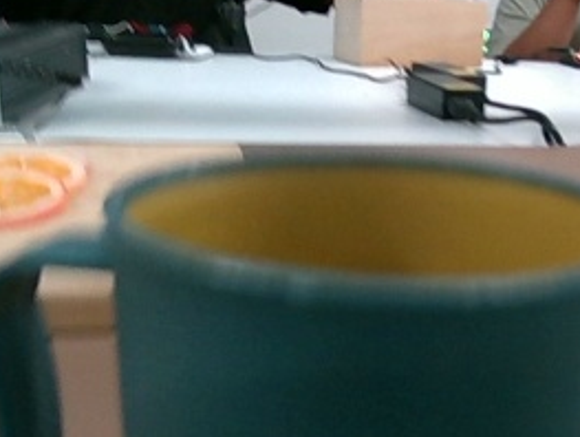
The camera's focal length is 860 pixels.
**Question:** Could you estimate how far the point at <303, 338> is from the camera (m)?
**Answer:** The depth is 0.098 metres.

**Question:** Checking: how far is the point at <371, 82> from my camera right now (m)?
**Answer:** I'd estimate 1.014 metres.

**Question:** Find the distance between the point at <250, 299> and the camera. Measure in m.
**Answer:** Approximately 0.099 metres.

**Question:** In this image, is the point at <100, 122> over 1 metre away from the camera?
**Answer:** No.

**Question:** What depth does the camera see the point at <389, 235> at (m)?
**Answer:** 0.155 metres.

**Question:** How far does the point at <373, 327> lie from the point of view of this shot (m)?
**Answer:** Approximately 0.096 metres.

**Question:** Length of the straight line joining the point at <303, 338> and the point at <250, 299> (m)?
**Answer:** About 0.008 metres apart.

**Question:** Say the depth of the point at <232, 118>. Measure in m.
**Answer:** It's about 0.772 metres away.

